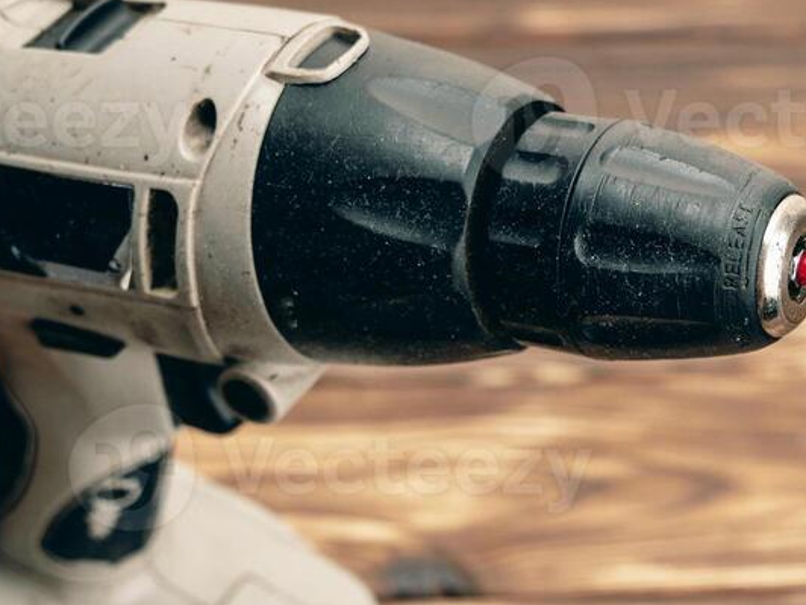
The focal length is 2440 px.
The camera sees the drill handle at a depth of 56.2 cm.
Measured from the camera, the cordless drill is 49.5 cm away.
